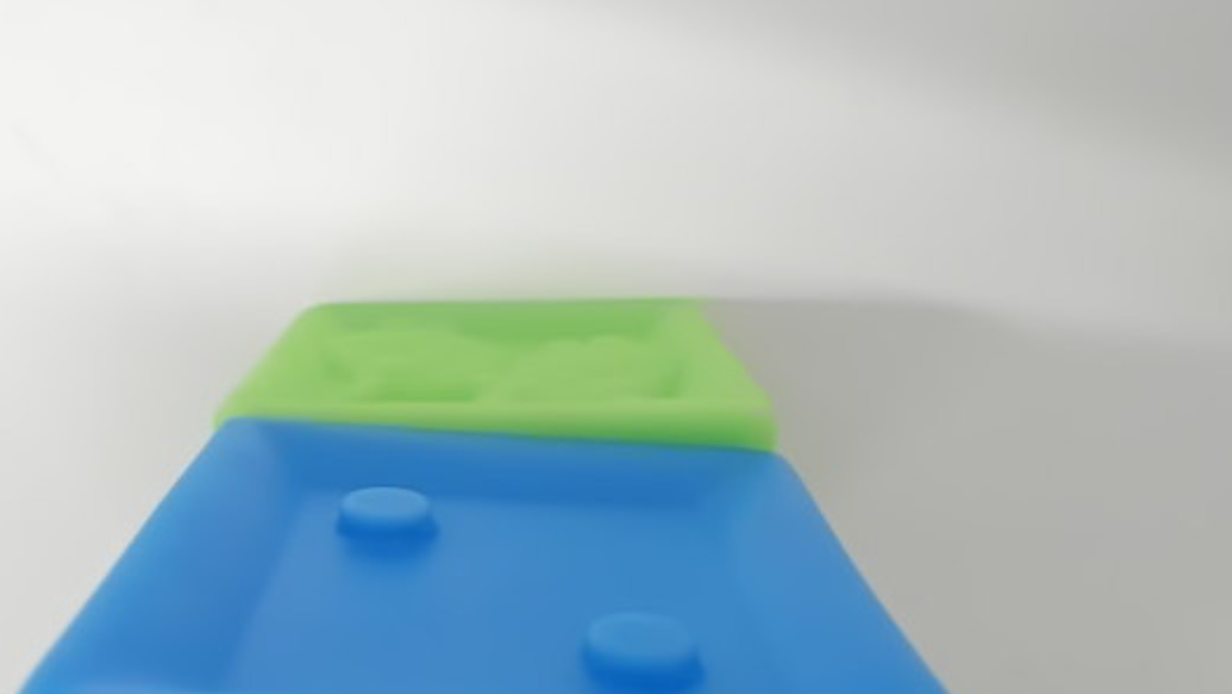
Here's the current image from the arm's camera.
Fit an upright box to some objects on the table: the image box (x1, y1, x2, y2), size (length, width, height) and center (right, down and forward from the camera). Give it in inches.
green plastic block: [216, 301, 776, 449]; [2.0, 0.2, 2.0]; [-0.5, 0.0, 5.3] in

